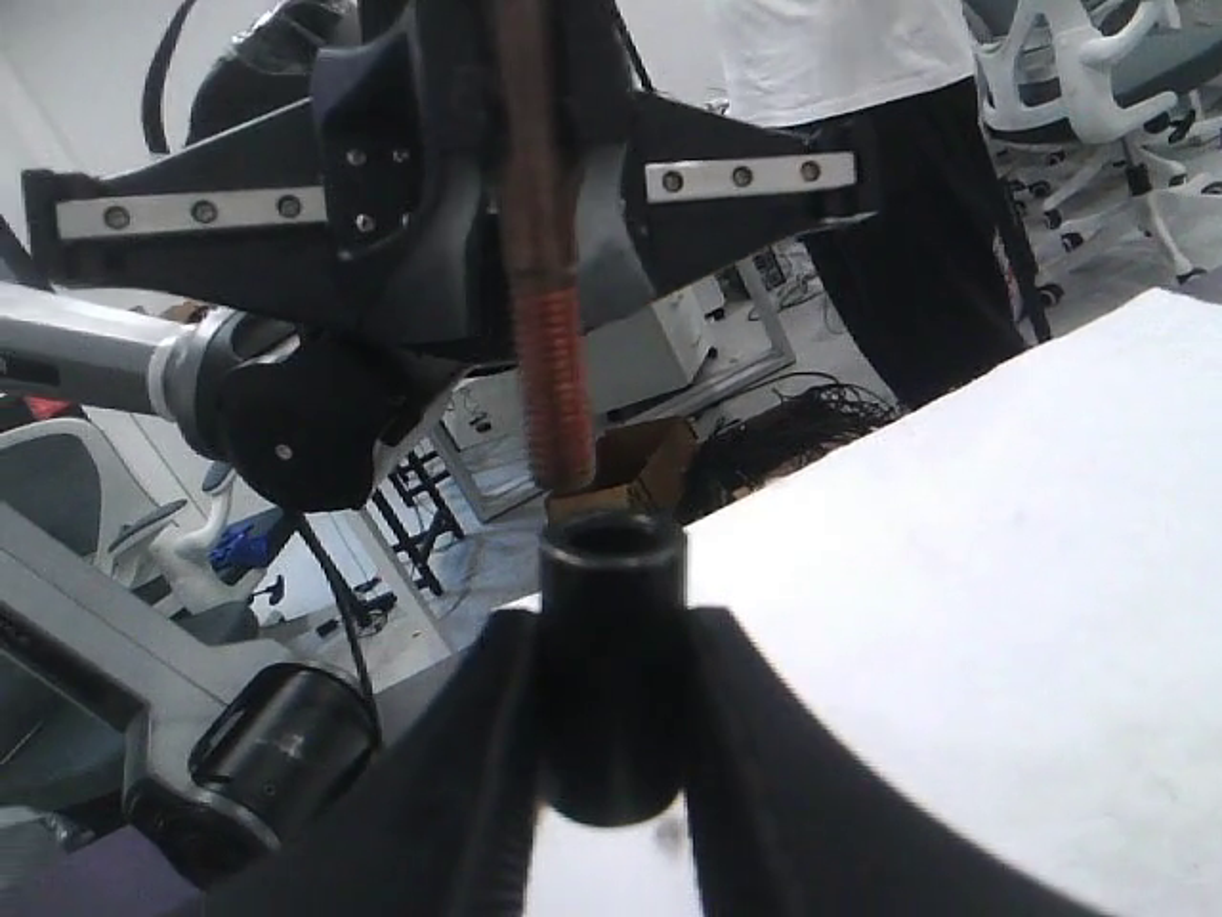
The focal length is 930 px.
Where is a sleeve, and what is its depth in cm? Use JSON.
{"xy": [611, 671], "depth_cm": 10.5}
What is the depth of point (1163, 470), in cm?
55.7
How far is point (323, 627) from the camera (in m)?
2.819
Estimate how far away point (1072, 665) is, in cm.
46.0
